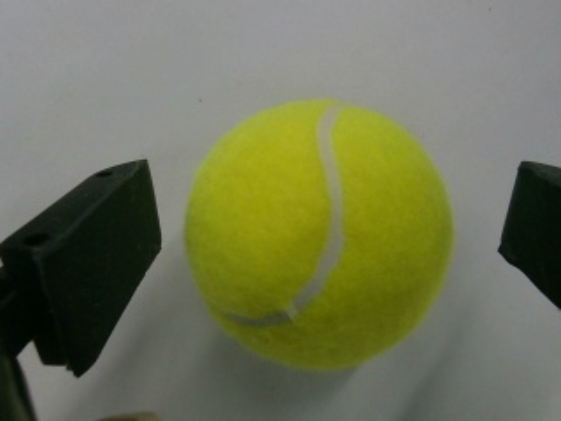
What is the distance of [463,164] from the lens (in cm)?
14.0

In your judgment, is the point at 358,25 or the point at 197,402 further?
the point at 358,25

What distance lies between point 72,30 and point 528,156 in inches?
6.97

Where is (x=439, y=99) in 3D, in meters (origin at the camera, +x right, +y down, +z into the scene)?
(0.063, -0.044, 0.145)

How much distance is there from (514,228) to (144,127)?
4.58 inches

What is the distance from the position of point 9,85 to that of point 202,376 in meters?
0.12

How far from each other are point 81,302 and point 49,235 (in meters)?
0.01

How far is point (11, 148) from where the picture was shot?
0.13 metres

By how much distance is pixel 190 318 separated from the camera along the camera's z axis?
0.396 ft

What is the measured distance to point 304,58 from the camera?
143mm

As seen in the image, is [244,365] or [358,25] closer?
[244,365]

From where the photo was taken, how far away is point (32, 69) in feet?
0.44

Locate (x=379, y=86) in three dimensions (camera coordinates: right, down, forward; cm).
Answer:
(3.8, -4.8, 14.4)

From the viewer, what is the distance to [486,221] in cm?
13.6

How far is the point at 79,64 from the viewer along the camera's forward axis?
136 millimetres

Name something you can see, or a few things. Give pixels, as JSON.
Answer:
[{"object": "ball", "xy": [318, 232]}]

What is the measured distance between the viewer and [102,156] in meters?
0.13
